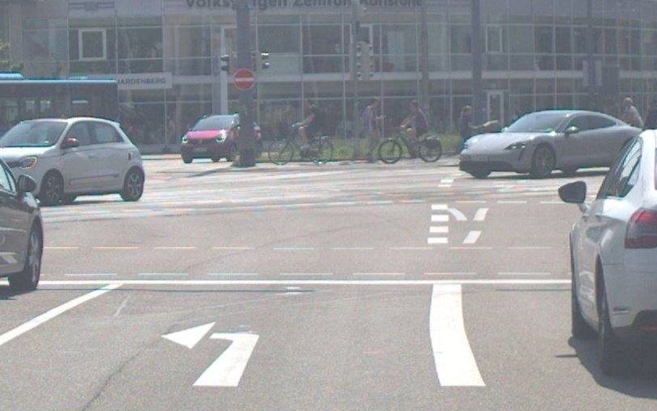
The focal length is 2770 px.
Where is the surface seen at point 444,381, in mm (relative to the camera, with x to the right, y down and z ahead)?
(663, 1007, 16033)

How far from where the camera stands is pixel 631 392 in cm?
1545

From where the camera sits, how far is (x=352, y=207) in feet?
138

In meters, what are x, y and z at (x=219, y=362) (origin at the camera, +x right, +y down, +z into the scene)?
(-0.67, 0.96, 16.97)

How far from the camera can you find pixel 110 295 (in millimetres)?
23131

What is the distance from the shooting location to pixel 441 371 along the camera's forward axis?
16531mm

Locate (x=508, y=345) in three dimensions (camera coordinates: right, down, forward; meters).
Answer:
(1.19, 0.92, 18.44)

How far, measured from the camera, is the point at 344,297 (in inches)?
907

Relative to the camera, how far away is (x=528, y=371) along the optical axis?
16632 mm

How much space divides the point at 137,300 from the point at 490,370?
647cm

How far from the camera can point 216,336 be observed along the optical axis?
19027 mm

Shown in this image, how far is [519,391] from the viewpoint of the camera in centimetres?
1546

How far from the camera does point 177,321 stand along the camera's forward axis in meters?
20.3
